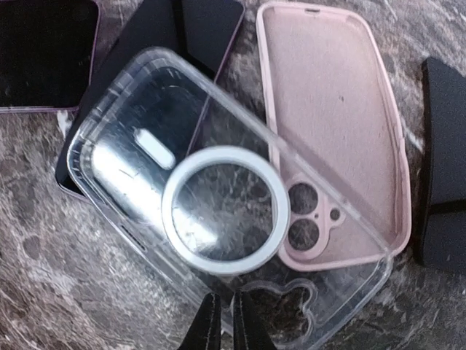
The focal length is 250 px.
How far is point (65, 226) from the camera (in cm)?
12.0
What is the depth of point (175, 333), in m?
0.110
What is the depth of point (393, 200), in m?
0.113
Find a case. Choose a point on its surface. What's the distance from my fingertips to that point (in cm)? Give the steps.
Where the fingertips would meet: at (227, 302), depth ≈ 9.4 cm
Case: at (201, 231), depth ≈ 11.8 cm
Ahead = object depth - fingertip depth = 11.8 - 9.4 = 2.4 cm
Right of the fingertips ≈ -1.2 cm
Down from the fingertips ≈ -2.5 cm
Total distance = sqrt(ahead^2 + right^2 + down^2) = sqrt(2.4^2 + (-1.2)^2 + (-2.5)^2) = 3.7 cm
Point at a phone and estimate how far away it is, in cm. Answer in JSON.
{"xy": [47, 36], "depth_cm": 10.6}
